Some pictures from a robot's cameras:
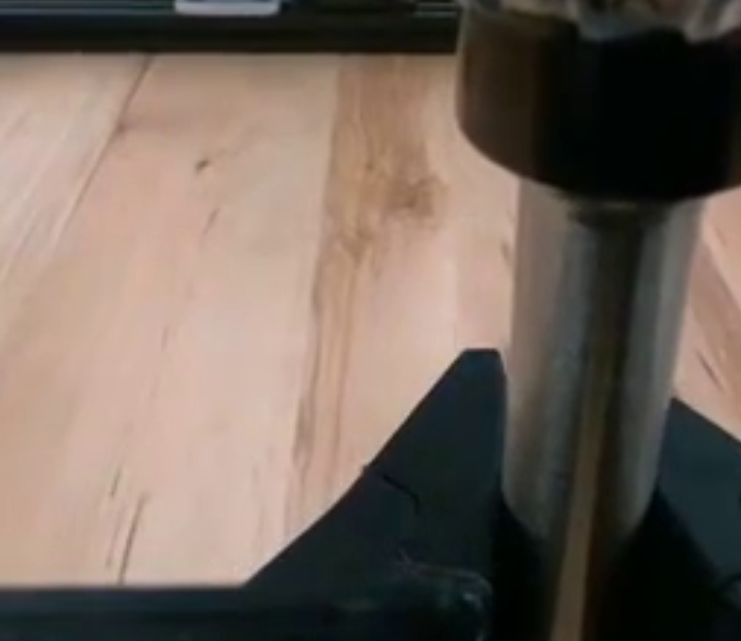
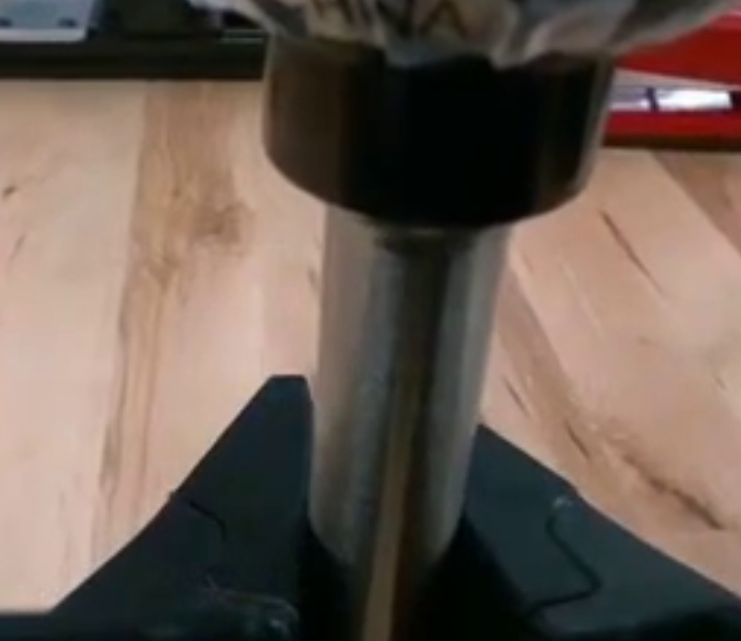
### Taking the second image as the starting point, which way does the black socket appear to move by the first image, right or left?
right

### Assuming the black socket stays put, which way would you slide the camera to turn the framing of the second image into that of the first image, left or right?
left

